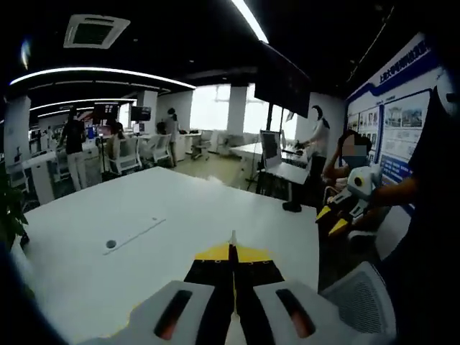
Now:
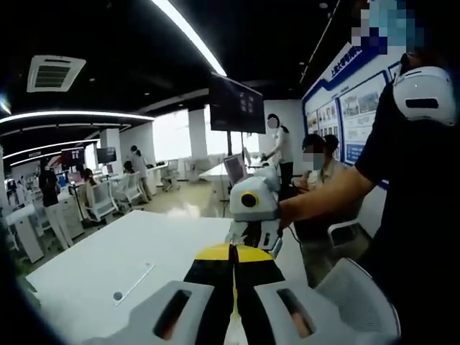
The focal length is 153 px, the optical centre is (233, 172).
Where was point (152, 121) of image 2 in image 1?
[192, 90]
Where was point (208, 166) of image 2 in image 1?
[242, 143]
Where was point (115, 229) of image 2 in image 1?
[129, 181]
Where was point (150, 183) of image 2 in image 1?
[179, 149]
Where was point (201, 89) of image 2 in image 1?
[248, 66]
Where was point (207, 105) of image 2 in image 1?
[251, 83]
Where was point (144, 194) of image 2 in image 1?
[171, 158]
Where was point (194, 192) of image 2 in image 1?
[222, 166]
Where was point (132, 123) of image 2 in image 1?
[172, 89]
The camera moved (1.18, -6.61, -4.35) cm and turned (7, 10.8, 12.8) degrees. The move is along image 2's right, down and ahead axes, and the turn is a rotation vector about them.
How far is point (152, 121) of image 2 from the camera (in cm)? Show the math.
Match in image 1: (192, 90)
Lens distortion: too large to triangulate
Estimated depth ≈ 534.7 cm
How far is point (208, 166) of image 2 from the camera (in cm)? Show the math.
Match in image 1: (242, 143)
Lens distortion: small
With the camera's turn undone = (242, 143) rotated by (-7, -10.8, -12.8) degrees = (209, 164)
Disparity in y = 164 - 166 = -2 px, too small to triangulate
Estimated depth ≈ 505.1 cm
